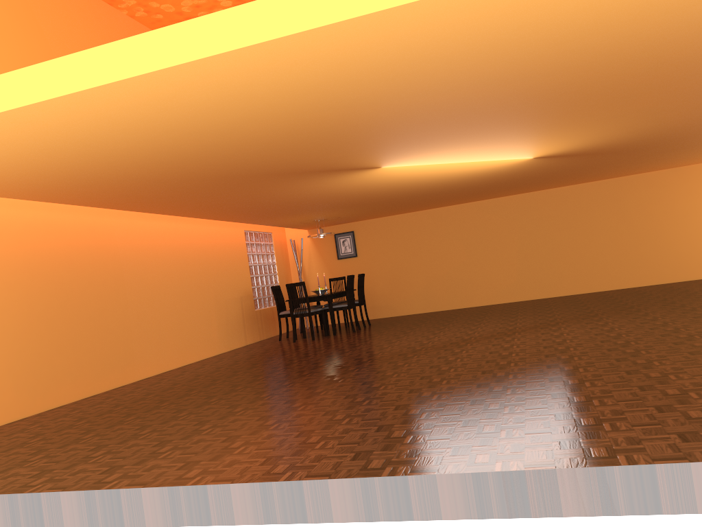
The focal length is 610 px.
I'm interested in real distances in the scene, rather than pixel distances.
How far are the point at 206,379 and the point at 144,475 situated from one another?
2990 millimetres

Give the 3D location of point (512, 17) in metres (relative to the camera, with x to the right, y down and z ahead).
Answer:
(0.66, -1.01, 2.49)

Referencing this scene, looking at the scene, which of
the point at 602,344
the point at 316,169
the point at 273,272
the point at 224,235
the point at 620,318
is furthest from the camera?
the point at 273,272

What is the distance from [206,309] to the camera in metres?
7.94

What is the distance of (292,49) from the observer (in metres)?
2.50

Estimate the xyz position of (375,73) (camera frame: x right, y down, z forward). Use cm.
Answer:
(12, -92, 293)

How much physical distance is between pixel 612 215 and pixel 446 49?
760 cm

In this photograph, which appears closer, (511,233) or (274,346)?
(274,346)

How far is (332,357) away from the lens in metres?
6.02

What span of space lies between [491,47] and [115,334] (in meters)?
4.85

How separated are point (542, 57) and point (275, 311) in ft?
24.7

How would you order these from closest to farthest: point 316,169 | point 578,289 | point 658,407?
point 658,407 < point 316,169 < point 578,289

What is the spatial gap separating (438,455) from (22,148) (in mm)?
2737

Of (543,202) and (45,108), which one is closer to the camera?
(45,108)

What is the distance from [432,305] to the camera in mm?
10227

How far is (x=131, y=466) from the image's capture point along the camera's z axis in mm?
2933

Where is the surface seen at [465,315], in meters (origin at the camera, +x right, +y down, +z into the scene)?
(1.62, 0.74, 8.58)

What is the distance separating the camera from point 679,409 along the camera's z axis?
260 centimetres

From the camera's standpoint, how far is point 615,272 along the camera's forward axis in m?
9.42

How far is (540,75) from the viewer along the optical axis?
11.1 feet

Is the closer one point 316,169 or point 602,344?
point 602,344

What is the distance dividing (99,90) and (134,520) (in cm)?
185

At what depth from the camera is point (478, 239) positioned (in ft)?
32.8
